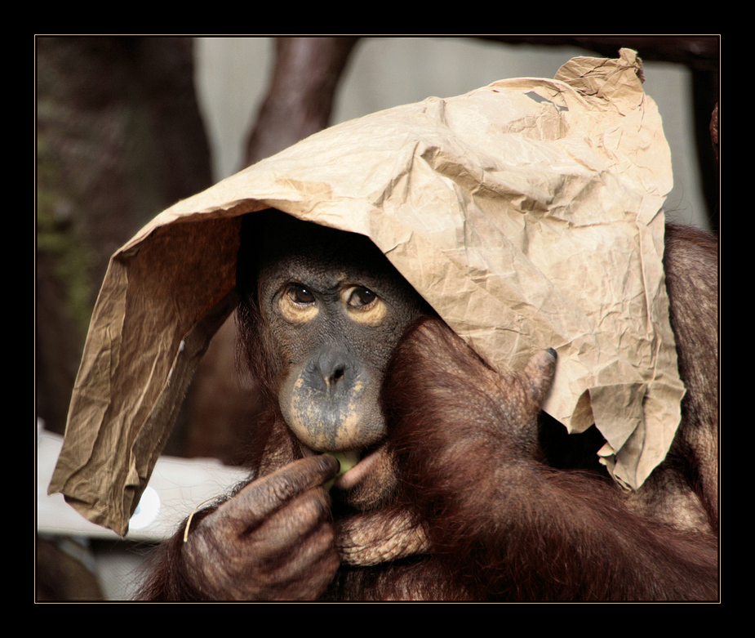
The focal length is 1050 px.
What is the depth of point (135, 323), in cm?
122.3
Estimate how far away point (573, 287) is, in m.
1.067
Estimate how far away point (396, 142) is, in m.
1.068
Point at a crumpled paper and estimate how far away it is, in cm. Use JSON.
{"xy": [456, 235], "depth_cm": 102.9}
